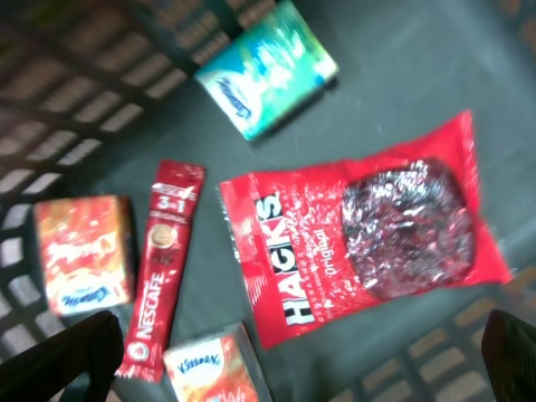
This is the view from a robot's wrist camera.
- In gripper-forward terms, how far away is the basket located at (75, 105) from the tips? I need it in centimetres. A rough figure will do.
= 13
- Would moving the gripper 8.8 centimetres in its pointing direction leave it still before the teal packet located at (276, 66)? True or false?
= True.
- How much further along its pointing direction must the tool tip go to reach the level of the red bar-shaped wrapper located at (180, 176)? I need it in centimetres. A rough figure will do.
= 16
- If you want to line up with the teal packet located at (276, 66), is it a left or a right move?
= left
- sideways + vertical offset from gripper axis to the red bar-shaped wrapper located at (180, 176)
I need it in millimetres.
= left by 85 and down by 23
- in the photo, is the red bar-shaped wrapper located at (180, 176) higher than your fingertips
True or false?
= True.
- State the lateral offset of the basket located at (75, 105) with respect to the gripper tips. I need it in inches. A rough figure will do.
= left by 5
